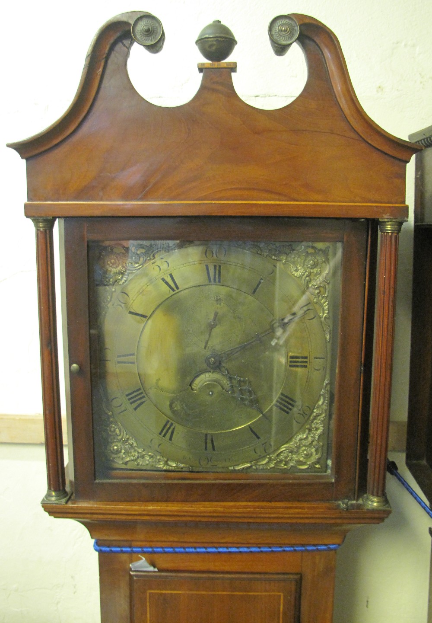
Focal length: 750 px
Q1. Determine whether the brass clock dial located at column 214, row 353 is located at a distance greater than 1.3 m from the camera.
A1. no

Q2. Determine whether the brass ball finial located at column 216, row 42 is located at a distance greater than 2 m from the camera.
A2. no

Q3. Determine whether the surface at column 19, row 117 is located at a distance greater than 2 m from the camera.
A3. no

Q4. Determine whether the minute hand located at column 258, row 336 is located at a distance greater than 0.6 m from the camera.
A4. yes

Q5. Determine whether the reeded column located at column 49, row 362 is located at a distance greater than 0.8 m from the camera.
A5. yes

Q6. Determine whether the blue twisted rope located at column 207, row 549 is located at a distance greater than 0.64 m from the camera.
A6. yes

